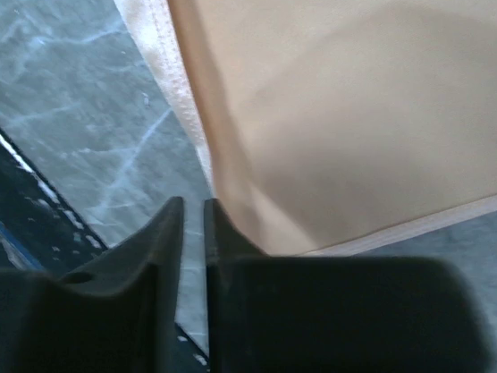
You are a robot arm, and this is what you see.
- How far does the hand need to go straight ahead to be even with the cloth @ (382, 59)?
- The approach depth from the fingertips to the cloth @ (382, 59) is about 3.3 cm.
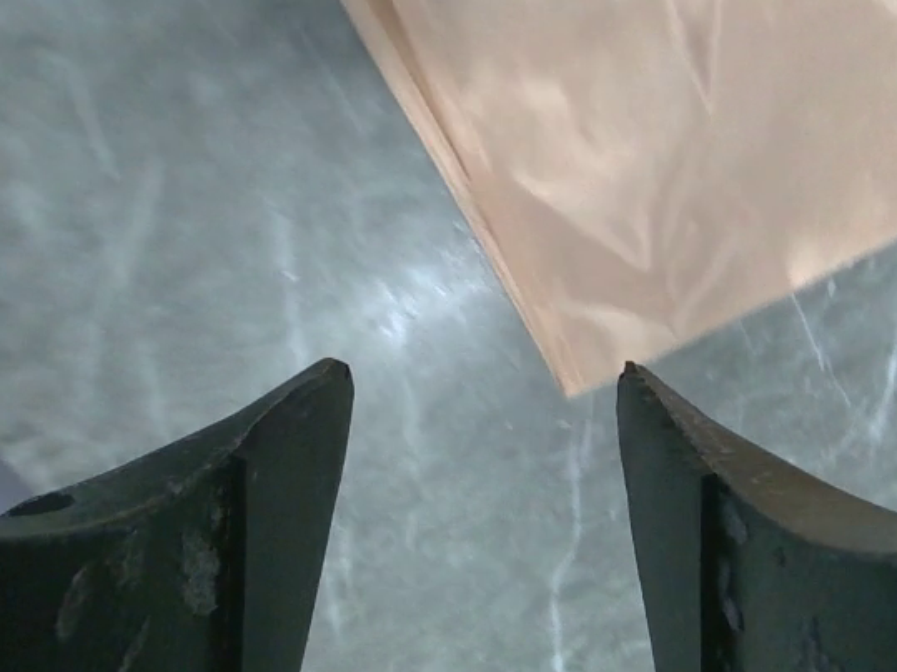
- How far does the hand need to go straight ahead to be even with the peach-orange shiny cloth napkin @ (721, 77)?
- The approach depth from the fingertips to the peach-orange shiny cloth napkin is about 12.2 cm.
